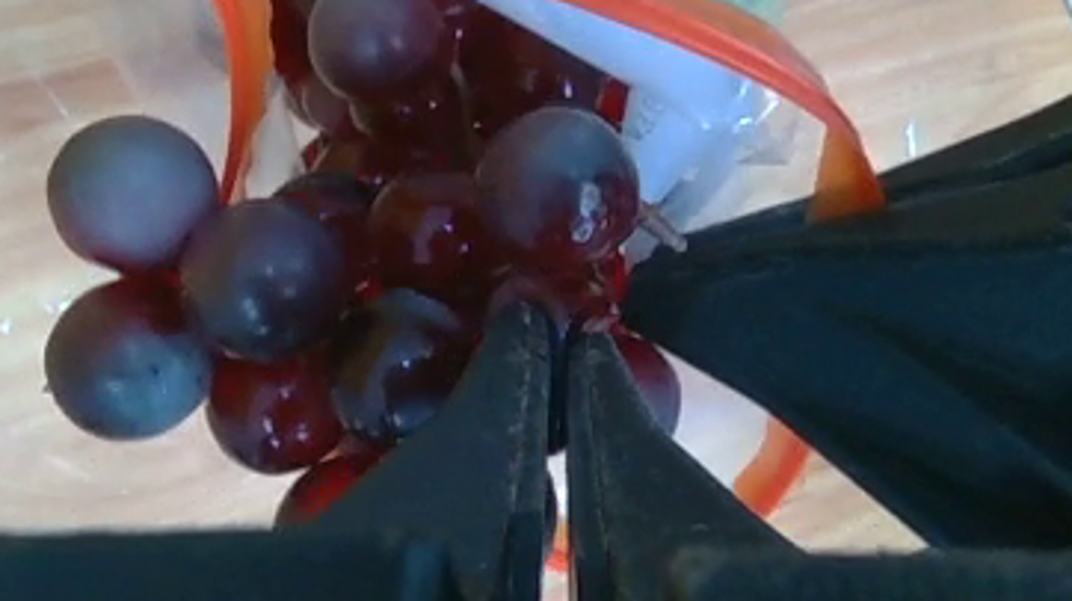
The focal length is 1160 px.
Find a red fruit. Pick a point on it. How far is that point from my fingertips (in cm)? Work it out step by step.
Where the fingertips would meet: pixel (557, 347), depth ≈ 14.9 cm
Red fruit: pixel (270, 413), depth ≈ 15.7 cm
Ahead = object depth − fingertip depth = 15.7 − 14.9 = 0.8 cm
Right of the fingertips ≈ -3.9 cm
Down from the fingertips ≈ 1.0 cm
Straight-line distance = √(ahead² + right² + down²) = √(0.8² + (-3.9)² + 1.0²) = 4.1 cm
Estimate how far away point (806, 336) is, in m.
0.170
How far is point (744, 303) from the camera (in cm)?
17.2
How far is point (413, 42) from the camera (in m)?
0.163
